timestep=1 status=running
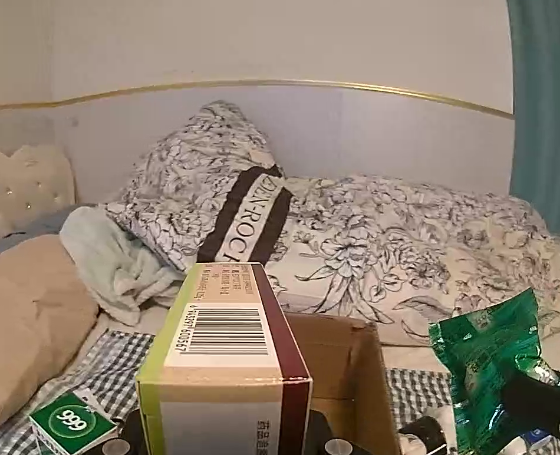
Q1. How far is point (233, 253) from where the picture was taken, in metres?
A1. From the lens, point (233, 253) is about 0.682 metres away.

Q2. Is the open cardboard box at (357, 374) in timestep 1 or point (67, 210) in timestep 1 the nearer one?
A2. Of the open cardboard box at (357, 374) in timestep 1 and point (67, 210) in timestep 1, nearest the camera position is the open cardboard box at (357, 374) in timestep 1.

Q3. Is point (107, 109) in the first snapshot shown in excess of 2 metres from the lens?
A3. no

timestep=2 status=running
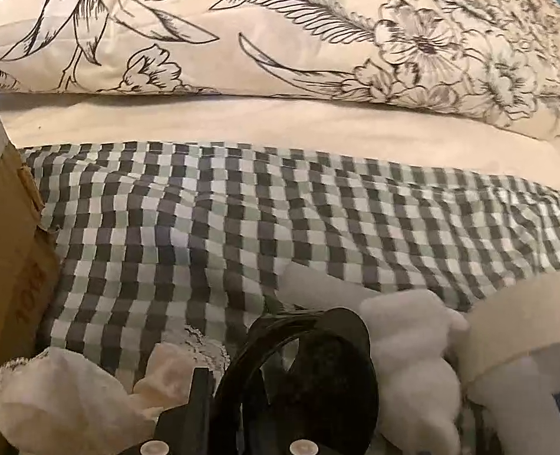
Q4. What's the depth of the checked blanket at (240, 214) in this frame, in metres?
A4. By my estimate, the checked blanket at (240, 214) is 0.207 metres from the camera.

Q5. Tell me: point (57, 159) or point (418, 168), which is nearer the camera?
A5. Looking at point (57, 159) and point (418, 168), the camera sits closer to point (57, 159).

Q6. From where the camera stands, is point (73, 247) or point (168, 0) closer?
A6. Depth-wise, of point (73, 247) and point (168, 0), the nearer is point (73, 247).

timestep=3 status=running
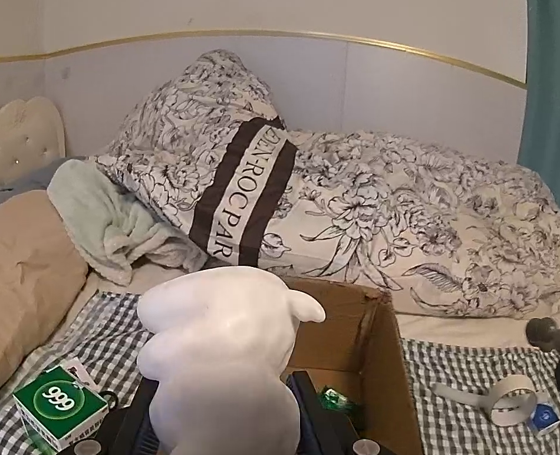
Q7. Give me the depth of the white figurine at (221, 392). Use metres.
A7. The camera sees the white figurine at (221, 392) at a depth of 0.078 metres.

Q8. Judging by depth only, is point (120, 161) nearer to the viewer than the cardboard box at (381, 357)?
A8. no

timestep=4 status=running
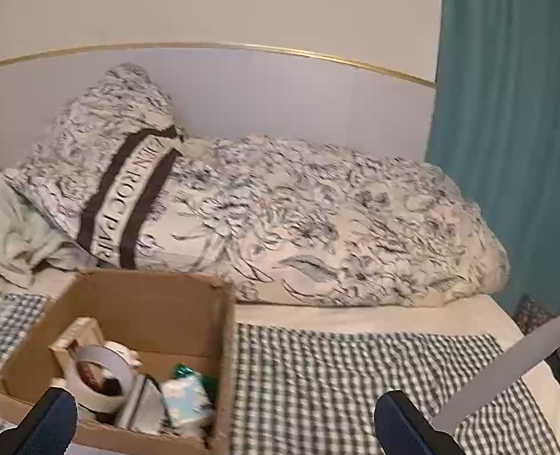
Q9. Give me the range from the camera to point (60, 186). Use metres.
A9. From where the picture was taken, point (60, 186) is about 0.665 metres away.

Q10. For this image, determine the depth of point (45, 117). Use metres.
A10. Seen from the camera, point (45, 117) lies at a depth of 1.309 metres.

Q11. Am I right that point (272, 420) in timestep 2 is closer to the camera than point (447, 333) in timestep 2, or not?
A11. yes

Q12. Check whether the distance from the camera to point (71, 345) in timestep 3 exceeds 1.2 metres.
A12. no

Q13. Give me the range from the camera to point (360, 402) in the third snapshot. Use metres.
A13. Point (360, 402) in the third snapshot lies at roughly 0.439 metres from the camera.

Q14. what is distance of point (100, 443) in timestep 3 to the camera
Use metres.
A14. From the lens, point (100, 443) in timestep 3 is about 0.066 metres away.

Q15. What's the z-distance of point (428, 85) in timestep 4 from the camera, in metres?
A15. The camera sees point (428, 85) in timestep 4 at a depth of 1.319 metres.

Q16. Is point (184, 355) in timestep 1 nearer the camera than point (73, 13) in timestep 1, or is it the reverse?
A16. For point (184, 355) in timestep 1 versus point (73, 13) in timestep 1, closer to the camera is point (184, 355) in timestep 1.

